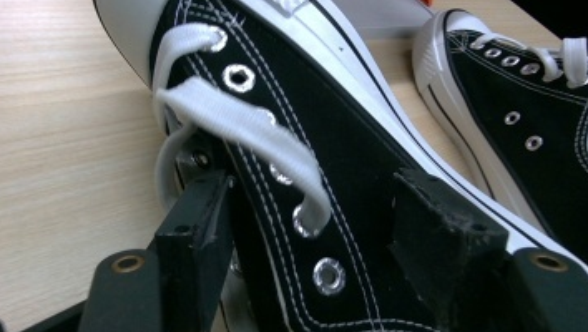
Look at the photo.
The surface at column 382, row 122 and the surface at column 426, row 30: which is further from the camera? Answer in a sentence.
It would be the surface at column 426, row 30.
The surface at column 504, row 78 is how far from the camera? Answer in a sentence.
That's 23.3 cm.
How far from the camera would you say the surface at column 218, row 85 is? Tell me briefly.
9.8 cm, roughly.
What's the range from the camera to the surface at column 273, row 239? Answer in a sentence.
It's 9.1 cm away.
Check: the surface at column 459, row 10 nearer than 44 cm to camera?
Yes
